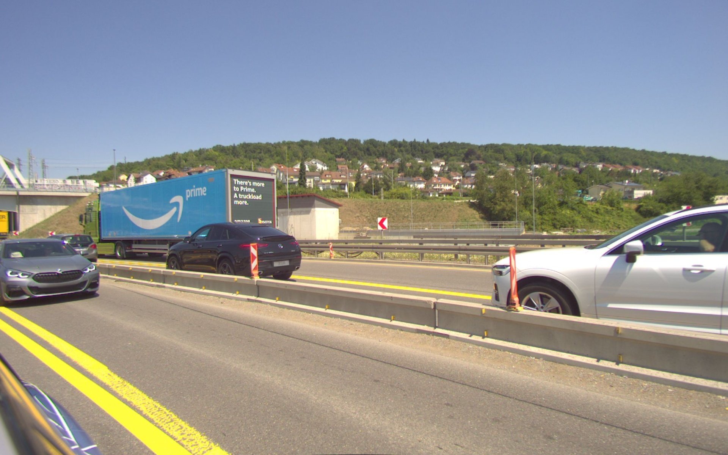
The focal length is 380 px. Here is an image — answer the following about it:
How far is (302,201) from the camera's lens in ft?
122

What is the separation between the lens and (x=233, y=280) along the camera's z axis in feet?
26.1

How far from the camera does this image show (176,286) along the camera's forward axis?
9.60 meters

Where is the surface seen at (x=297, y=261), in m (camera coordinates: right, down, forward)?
(-1.51, 0.84, 9.31)

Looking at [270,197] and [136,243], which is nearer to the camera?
[270,197]

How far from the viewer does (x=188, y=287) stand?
361 inches

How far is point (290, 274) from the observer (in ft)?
30.4

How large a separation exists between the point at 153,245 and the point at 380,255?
1378cm

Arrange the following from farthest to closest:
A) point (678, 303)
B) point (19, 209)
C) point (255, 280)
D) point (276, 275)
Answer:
point (19, 209), point (276, 275), point (255, 280), point (678, 303)

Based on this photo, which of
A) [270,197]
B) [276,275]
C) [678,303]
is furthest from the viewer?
[270,197]

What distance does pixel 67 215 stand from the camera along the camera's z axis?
202 feet

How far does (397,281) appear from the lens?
33.1 ft

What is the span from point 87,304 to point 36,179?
93486mm

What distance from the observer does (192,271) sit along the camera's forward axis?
35.6 feet

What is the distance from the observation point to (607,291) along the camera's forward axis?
4330 millimetres

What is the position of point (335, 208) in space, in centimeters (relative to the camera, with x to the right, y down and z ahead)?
(-244, -183, 4022)

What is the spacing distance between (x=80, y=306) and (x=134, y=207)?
48.4 ft

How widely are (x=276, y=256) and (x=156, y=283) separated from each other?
449cm

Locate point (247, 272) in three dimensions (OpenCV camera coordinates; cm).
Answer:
(-239, 96, 810)

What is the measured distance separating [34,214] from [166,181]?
67.4 m

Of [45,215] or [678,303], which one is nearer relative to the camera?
[678,303]

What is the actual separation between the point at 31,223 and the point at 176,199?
68.4 m

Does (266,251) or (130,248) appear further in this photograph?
(130,248)
